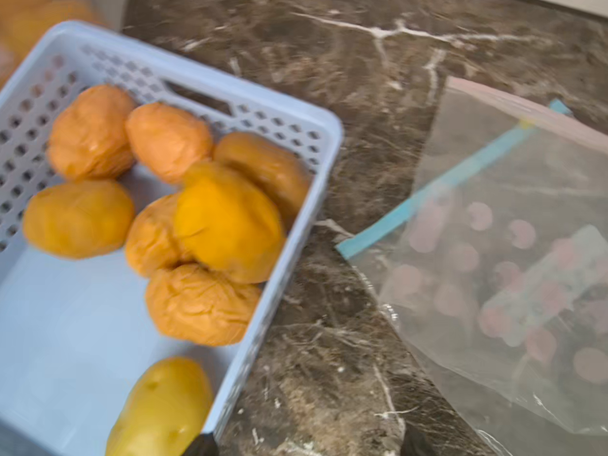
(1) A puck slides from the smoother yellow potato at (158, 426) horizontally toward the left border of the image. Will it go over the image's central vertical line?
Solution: no
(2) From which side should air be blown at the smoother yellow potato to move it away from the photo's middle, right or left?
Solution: right
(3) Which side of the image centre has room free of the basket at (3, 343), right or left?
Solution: right
